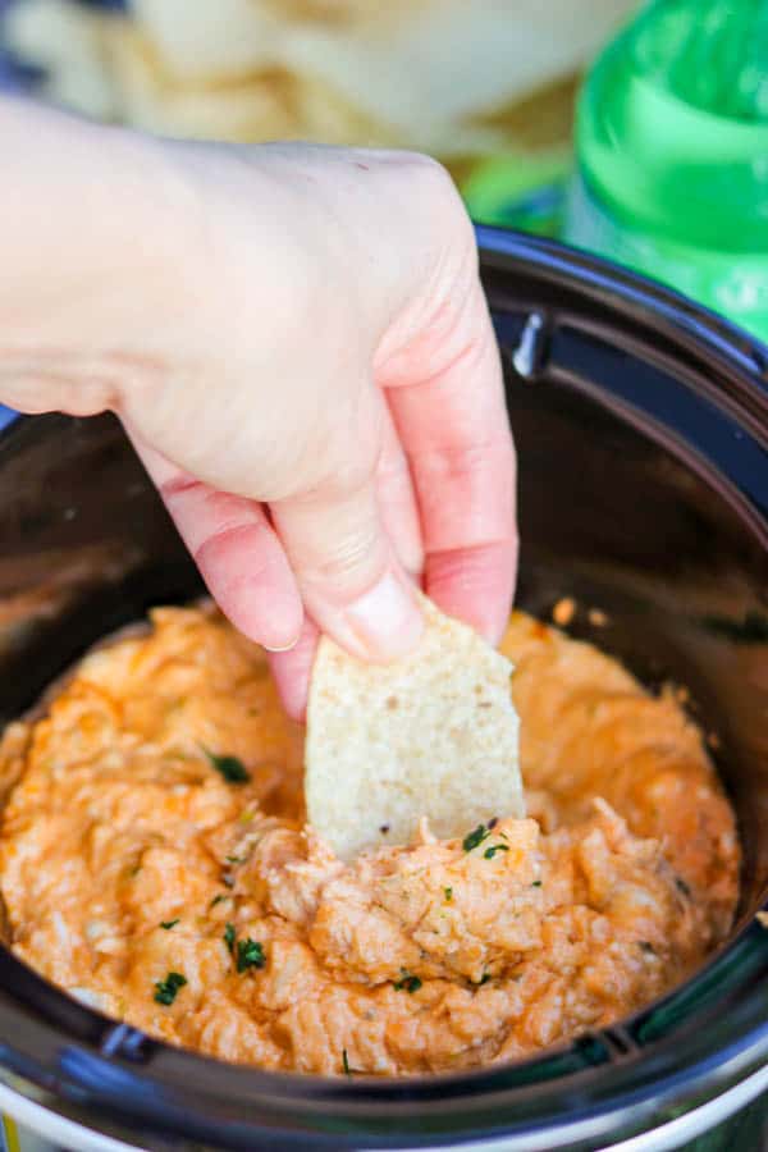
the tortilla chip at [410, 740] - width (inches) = 2
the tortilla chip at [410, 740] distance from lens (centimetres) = 42
